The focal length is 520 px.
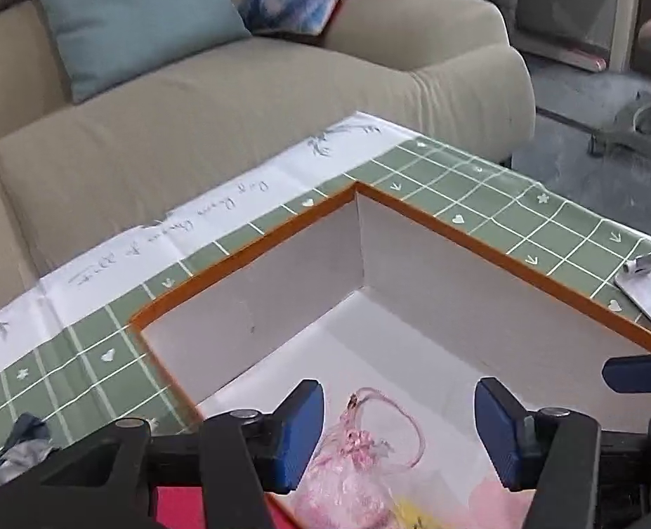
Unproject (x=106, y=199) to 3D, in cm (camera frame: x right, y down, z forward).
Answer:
(-30.3, -8.8, 67.3)

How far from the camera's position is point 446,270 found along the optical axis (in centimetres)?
37.7

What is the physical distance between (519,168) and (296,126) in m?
0.767

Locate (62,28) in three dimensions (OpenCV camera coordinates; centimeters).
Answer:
(-57.9, -49.3, 93.8)

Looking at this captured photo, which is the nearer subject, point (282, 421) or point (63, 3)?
point (282, 421)

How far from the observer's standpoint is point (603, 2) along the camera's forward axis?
170.4 cm

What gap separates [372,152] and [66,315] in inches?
16.62

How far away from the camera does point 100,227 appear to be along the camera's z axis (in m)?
0.632

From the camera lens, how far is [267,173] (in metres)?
0.661

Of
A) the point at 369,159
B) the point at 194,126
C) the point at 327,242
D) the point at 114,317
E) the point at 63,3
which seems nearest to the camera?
the point at 327,242

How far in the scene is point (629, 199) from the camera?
1.166m

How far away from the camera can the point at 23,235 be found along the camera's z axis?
2.179 ft

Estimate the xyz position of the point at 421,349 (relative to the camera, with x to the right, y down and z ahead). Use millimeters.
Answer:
(76, 69, 416)

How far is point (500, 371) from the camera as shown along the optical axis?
0.384 meters

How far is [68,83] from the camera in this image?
1027mm

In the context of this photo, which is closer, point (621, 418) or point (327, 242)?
point (621, 418)

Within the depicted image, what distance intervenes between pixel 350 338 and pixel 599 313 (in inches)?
8.30

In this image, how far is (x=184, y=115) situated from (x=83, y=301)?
407 mm

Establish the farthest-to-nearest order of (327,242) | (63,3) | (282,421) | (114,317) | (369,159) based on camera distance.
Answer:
(63,3) → (369,159) → (114,317) → (327,242) → (282,421)

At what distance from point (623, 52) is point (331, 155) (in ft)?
5.738

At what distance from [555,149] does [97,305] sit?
4.221 ft

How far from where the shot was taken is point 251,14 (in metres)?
1.133

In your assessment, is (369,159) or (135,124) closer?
(369,159)
